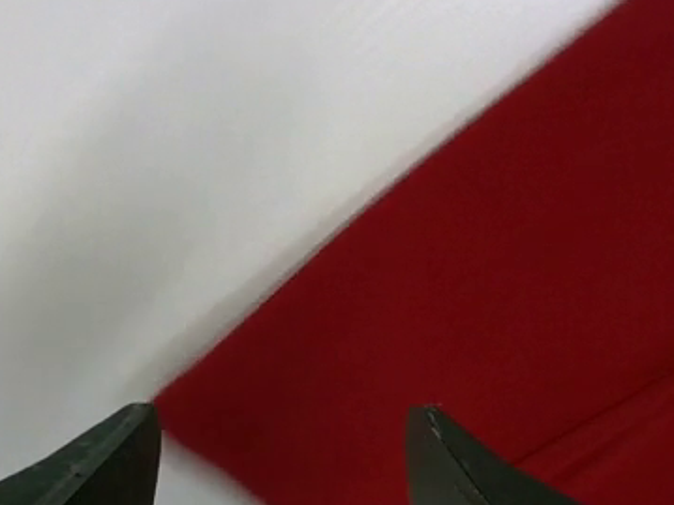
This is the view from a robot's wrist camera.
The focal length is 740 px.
Q1. Distance of pixel [421, 428] from camera < 6 cm? Answer yes or no.
A1. No.

Q2. Range to pixel [49, 451] (cm)? Tell me briefly.
A2. The estimated depth of pixel [49, 451] from the camera is 26.1 cm.

Q3. How far is pixel [220, 132] away from pixel [444, 436] (cm)? Tell me briefly.
A3. The 3D distance between pixel [220, 132] and pixel [444, 436] comes to 14.1 cm.

Q4. Straight-line distance, pixel [489, 53] to pixel [62, 27] (cm)? Tell me briefly.
A4. distance from pixel [489, 53] to pixel [62, 27] is roughly 12.6 cm

Q5. How far is pixel [421, 428] located from pixel [49, 451] (cm)? Tell me briefly.
A5. The segment joining pixel [421, 428] and pixel [49, 451] has a length of 18.1 cm.

Q6. Which of the two, pixel [444, 436] or pixel [468, 203], is further from the camera? Tell me briefly.
A6. Given pixel [444, 436] and pixel [468, 203], the farther one from the lens is pixel [468, 203].

